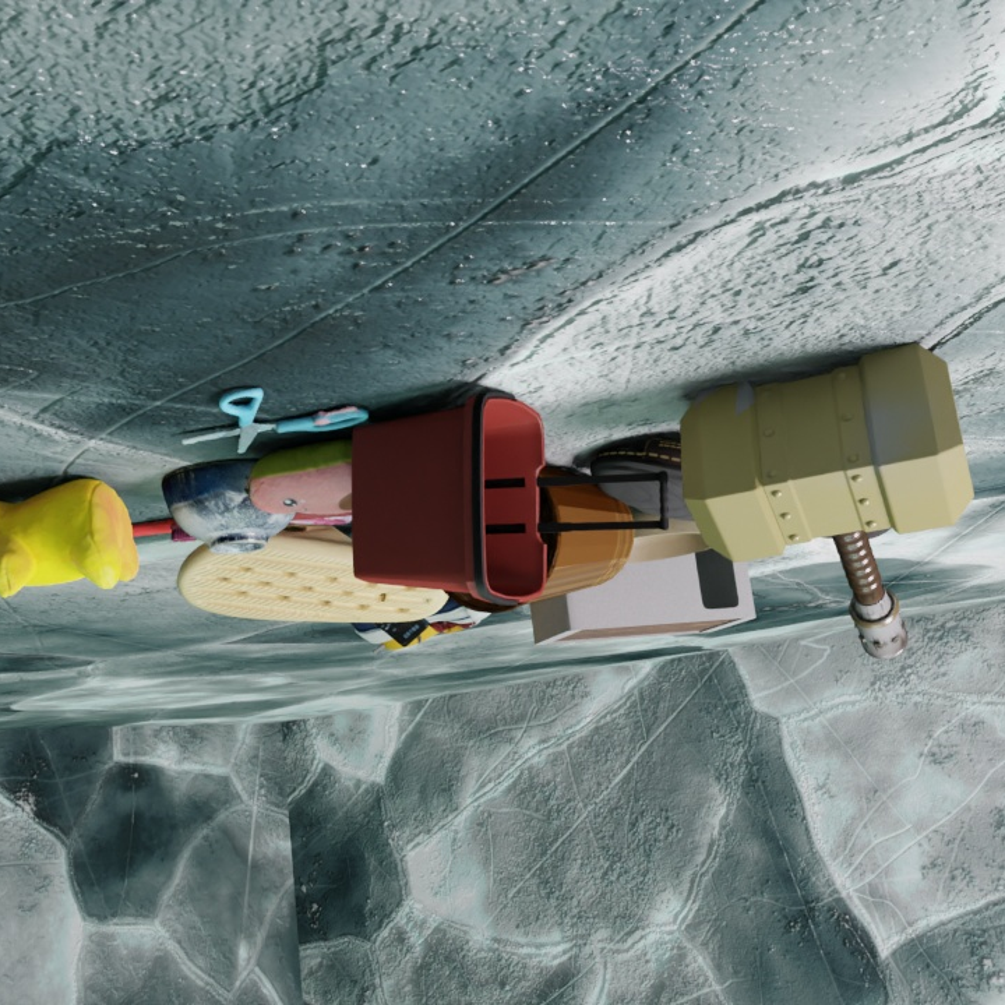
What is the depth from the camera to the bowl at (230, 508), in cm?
104.0
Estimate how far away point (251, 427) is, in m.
0.879
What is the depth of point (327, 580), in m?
1.190
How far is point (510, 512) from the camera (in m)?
0.844
